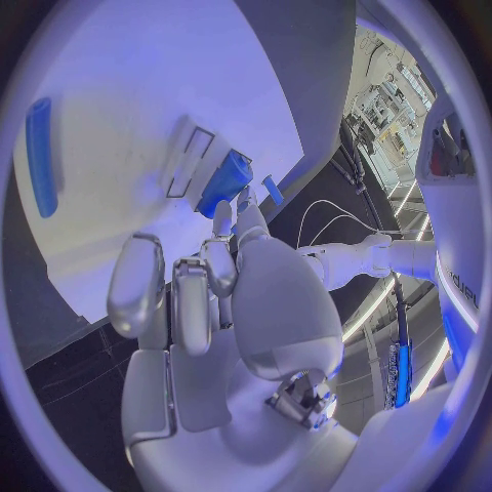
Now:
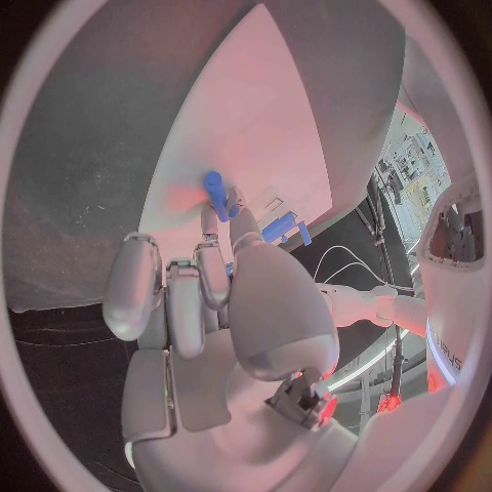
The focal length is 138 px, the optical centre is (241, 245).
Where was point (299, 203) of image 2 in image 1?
[255, 146]
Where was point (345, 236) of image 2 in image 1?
[325, 190]
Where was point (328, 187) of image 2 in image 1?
[291, 119]
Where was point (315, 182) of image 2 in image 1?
[268, 108]
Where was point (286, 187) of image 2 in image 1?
[219, 115]
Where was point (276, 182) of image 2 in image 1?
[195, 108]
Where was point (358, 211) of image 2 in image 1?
[333, 163]
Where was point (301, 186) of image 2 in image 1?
[247, 113]
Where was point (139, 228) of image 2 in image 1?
[40, 243]
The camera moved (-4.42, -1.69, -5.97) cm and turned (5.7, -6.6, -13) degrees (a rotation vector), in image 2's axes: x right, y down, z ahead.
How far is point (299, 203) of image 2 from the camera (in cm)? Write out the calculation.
In image 1: (255, 146)
Lens distortion: too large to triangulate
Depth ≈ 21.8 cm
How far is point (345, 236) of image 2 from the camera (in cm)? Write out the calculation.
In image 1: (325, 190)
Lens distortion: too large to triangulate
Depth ≈ 63.7 cm
